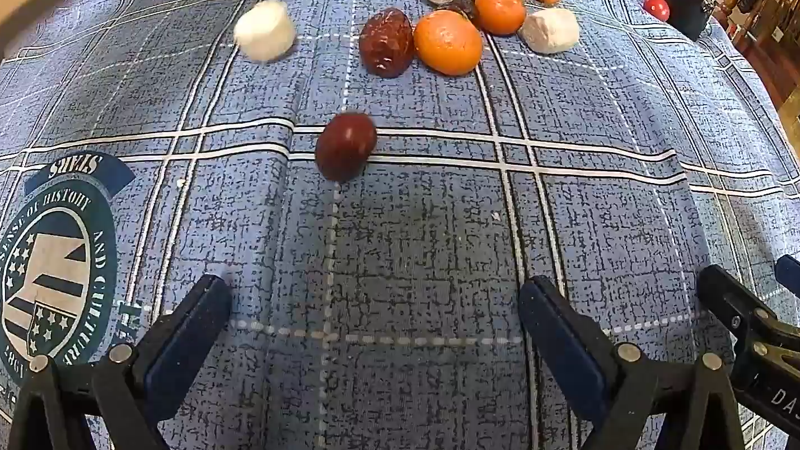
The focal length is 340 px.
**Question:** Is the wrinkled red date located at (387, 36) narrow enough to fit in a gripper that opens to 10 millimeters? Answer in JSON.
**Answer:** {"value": false}

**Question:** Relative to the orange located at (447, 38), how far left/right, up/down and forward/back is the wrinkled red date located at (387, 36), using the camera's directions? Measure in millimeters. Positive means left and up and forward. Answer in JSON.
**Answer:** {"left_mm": 28, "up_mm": 1, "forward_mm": 3}

